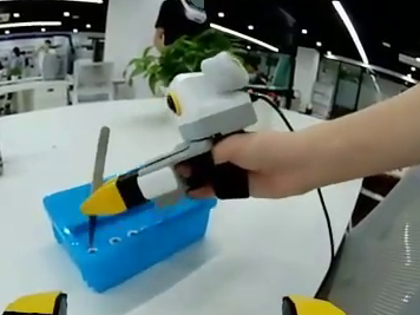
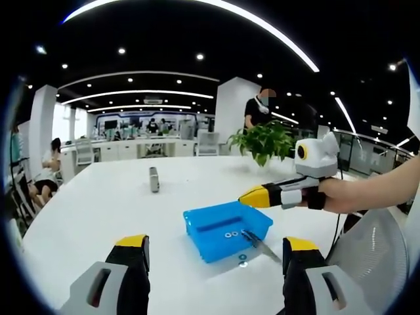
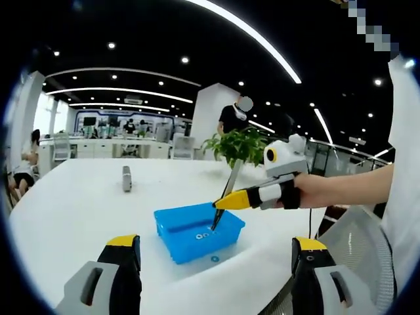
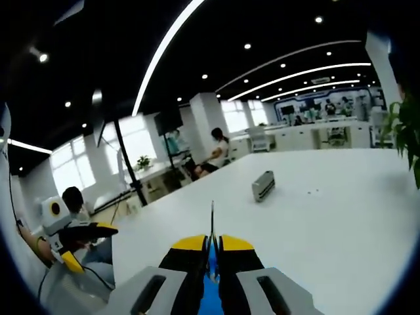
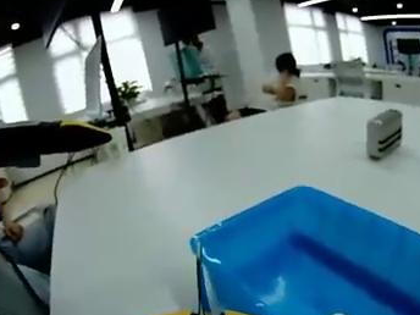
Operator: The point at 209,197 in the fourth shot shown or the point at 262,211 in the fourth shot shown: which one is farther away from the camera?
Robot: The point at 209,197 in the fourth shot shown is deeper.
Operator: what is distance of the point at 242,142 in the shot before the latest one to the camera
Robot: Looks like 3.25 m.
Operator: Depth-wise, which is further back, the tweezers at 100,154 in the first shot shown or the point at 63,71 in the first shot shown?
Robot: Looks like the point at 63,71 in the first shot shown.
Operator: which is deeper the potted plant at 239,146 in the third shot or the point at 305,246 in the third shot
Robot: I'd go with the potted plant at 239,146 in the third shot.
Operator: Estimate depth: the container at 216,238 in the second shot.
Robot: Somewhere near 0.28 m.
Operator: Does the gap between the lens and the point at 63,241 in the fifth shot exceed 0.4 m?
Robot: No.
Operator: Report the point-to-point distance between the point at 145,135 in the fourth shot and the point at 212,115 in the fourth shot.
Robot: Somewhere around 2.26 m.
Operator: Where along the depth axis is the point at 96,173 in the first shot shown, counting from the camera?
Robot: Somewhere near 0.21 m.
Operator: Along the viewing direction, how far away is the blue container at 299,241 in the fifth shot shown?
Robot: Its depth is about 0.22 m.
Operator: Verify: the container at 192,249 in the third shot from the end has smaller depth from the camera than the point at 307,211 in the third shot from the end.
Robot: Yes.
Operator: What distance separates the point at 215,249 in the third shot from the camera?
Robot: Somewhere near 0.25 m.
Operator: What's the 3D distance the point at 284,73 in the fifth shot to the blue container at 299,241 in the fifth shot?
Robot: It's about 2.23 m.
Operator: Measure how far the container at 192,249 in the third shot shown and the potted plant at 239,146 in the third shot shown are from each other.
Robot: ~0.60 m
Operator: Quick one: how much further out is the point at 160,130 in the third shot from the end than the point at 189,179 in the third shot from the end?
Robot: It's 2.49 m deeper.
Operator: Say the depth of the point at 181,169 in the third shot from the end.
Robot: Estimated at 0.89 m.
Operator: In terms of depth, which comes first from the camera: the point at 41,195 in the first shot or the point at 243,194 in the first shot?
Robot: That's the point at 243,194 in the first shot.
